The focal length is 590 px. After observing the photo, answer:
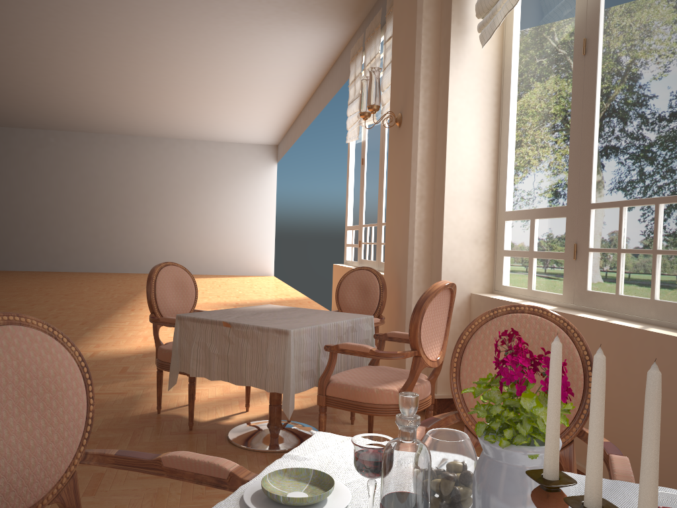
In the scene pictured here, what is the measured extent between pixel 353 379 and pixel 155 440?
1.17 meters

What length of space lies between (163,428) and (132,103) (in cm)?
1112

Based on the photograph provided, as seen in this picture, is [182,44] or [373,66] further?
[182,44]

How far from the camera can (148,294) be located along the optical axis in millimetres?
3582

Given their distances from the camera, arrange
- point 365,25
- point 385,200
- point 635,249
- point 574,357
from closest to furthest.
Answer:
point 574,357 < point 635,249 < point 385,200 < point 365,25

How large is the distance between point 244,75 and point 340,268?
4.75 m

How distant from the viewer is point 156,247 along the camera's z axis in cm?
1729

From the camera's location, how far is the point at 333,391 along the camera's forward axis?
277cm

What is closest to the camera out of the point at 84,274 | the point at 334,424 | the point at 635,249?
the point at 635,249

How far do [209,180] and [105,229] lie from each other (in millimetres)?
3310

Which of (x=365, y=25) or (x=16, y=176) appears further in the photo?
(x=16, y=176)

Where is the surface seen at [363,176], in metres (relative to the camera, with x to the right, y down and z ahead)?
(0.30, -1.01, 7.06)

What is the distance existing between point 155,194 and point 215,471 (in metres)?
17.0

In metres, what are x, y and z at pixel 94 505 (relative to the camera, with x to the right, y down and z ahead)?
(-0.98, 0.98, 2.36)

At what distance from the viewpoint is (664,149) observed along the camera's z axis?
7.69 feet

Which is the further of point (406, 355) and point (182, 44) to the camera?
point (182, 44)

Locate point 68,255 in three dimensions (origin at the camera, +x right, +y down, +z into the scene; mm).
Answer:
(-7734, -157, 16788)

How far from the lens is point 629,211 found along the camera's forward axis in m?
2.53

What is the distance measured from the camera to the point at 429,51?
12.4 ft

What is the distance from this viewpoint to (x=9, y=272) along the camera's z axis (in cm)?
1565

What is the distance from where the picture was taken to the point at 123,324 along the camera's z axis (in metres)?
7.21

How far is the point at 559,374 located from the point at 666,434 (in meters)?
1.83

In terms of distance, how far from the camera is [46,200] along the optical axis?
1662 cm
